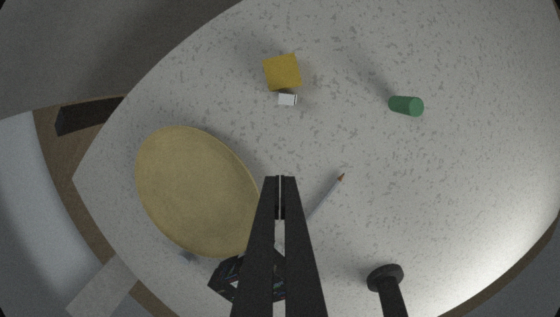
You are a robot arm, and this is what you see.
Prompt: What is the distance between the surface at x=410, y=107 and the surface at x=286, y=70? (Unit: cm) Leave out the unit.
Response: 15.4

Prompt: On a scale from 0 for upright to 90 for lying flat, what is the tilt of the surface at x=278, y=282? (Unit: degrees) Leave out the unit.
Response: 90

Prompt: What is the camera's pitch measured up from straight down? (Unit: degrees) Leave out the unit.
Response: 20

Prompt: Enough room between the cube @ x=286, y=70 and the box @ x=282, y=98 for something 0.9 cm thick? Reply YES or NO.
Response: NO

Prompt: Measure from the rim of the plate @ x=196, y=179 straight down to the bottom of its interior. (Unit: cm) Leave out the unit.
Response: 2.9

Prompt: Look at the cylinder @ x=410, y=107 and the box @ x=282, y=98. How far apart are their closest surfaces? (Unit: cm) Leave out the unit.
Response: 13.4

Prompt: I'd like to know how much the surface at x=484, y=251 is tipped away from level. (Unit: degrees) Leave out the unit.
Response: 0

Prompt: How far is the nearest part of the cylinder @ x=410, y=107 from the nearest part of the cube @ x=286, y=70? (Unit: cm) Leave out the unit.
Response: 12.7

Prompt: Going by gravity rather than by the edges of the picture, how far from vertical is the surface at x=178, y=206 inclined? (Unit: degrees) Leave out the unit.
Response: 90

